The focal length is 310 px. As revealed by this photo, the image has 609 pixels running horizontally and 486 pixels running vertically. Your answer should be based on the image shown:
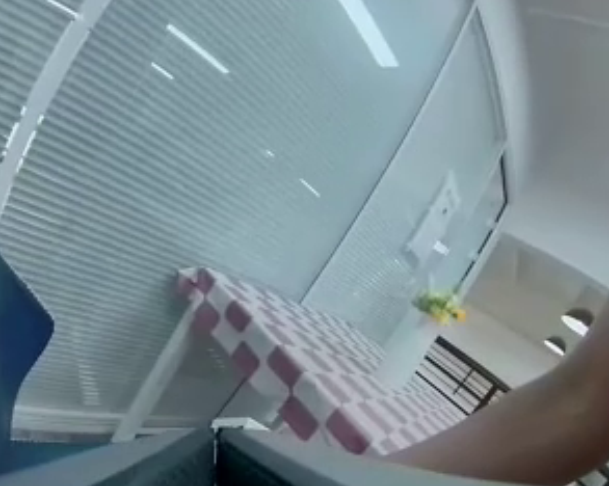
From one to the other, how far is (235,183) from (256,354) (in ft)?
1.60

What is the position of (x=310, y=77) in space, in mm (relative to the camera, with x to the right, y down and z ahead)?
(35, -505, 932)

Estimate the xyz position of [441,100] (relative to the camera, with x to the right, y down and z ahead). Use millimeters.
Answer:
(678, -682, 1483)

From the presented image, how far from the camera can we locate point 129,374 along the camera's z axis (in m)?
0.88

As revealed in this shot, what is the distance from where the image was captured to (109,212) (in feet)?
2.18

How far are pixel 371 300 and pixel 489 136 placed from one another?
4.638 ft

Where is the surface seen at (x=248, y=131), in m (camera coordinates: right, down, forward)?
(-0.148, -0.315, 0.858)

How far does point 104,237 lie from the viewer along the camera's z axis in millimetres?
677

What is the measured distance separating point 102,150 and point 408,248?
1612 millimetres

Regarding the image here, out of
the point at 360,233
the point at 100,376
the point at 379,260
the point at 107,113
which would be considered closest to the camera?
the point at 107,113

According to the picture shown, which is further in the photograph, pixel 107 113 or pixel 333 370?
pixel 333 370

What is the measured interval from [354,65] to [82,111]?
2.836 feet

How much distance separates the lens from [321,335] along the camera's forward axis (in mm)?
1008

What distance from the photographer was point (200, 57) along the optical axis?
68.6 centimetres

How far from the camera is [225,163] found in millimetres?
846

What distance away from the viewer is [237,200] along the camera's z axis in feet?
3.02

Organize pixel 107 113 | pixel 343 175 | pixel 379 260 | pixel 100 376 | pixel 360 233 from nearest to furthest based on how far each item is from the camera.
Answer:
1. pixel 107 113
2. pixel 100 376
3. pixel 343 175
4. pixel 360 233
5. pixel 379 260

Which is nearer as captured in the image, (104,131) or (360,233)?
(104,131)

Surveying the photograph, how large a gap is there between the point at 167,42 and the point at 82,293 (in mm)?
671

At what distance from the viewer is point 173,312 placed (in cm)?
90.9

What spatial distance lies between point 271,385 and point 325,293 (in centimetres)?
82.4

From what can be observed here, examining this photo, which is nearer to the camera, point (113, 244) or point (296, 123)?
point (113, 244)

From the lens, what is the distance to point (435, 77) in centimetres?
139.1
